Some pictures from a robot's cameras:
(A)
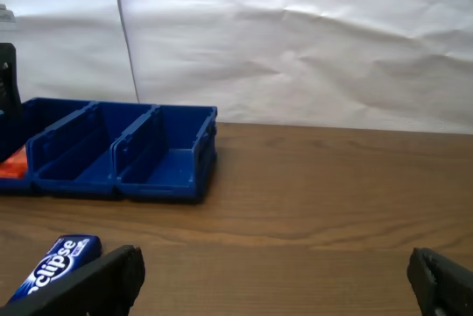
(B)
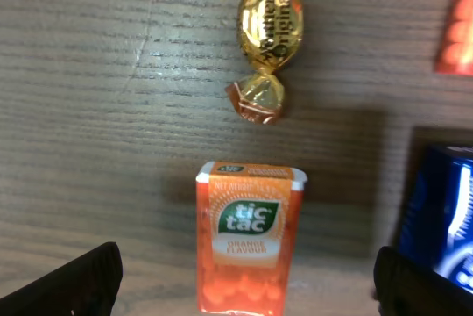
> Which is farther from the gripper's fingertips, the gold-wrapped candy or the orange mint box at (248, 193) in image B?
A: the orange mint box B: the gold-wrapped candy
B
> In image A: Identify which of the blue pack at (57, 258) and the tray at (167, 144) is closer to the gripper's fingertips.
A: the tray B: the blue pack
B
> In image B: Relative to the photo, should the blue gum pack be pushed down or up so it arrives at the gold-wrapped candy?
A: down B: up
B
